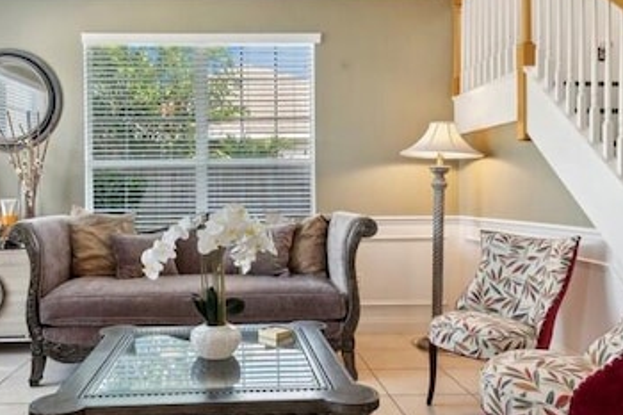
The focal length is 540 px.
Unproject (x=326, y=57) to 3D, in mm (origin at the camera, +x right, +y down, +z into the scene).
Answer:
(99, -1131, 4105)

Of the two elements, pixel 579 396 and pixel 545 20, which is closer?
pixel 579 396

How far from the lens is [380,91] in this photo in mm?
4173

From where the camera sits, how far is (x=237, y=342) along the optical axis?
197 cm

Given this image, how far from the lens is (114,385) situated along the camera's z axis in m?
1.68

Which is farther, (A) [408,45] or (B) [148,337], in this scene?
(A) [408,45]

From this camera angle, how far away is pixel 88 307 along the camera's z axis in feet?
9.35

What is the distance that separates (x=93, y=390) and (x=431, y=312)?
290 centimetres

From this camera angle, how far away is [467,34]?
4.10 m

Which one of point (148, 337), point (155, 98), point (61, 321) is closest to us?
point (148, 337)

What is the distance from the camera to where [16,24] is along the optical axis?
3.75 meters

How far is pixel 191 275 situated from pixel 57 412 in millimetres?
1988

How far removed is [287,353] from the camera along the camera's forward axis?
6.85ft

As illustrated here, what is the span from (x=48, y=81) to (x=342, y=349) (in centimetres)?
282

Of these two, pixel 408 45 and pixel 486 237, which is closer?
pixel 486 237

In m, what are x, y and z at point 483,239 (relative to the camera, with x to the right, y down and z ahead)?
(0.92, 0.17, 3.12)

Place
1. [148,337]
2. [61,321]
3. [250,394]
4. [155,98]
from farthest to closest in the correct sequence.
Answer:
[155,98], [61,321], [148,337], [250,394]

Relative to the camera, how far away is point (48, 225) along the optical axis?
3.07 metres

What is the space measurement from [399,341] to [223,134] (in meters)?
1.95

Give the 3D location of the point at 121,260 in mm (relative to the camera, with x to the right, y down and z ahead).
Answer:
(-1185, 330, 3282)

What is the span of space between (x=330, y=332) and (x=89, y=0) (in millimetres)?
2916

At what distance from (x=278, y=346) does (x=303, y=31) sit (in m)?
2.66

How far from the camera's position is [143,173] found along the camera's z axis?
399 centimetres
